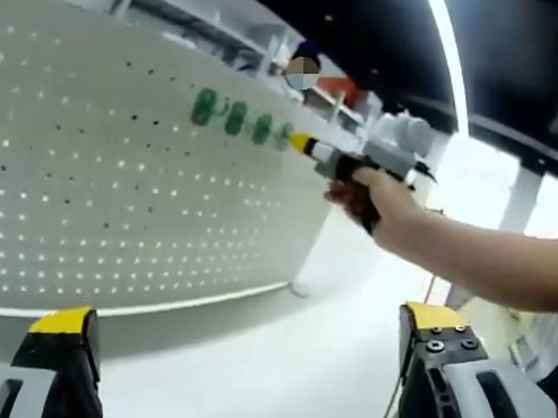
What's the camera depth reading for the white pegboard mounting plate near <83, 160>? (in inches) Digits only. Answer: 9.0
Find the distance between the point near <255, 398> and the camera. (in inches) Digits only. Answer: 12.5
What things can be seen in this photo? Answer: There is a board full of small holes, a person's arm holding a tool, a row of green marks, shelves, ceiling lights and two gripper fingers.
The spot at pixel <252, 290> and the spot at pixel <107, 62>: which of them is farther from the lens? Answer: spot at pixel <252, 290>
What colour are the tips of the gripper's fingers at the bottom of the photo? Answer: The tips of the gripper's fingers are yellow.
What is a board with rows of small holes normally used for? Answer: It is normally used for hanging or mounting tools and other items.
